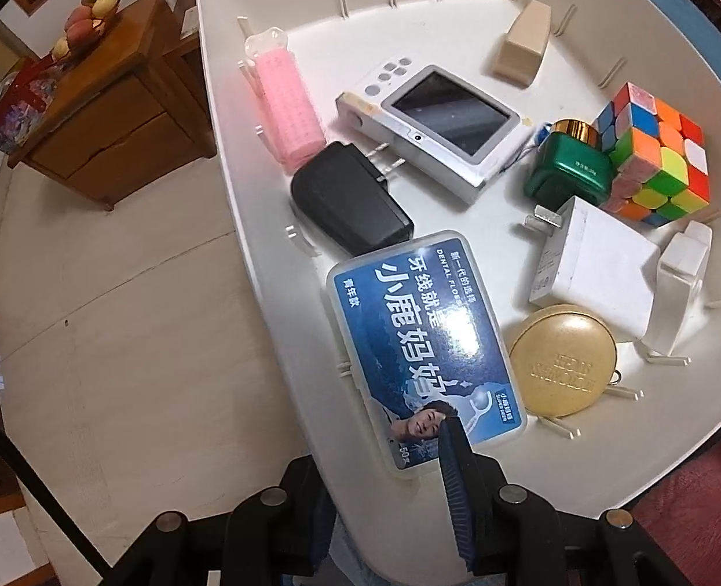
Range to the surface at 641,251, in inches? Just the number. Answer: 10.2
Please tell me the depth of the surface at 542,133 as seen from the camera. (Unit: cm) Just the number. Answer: 33.0
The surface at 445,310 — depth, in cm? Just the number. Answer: 25.6
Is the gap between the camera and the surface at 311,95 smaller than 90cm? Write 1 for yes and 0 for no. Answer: 1
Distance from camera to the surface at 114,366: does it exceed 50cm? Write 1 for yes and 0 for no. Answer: 1
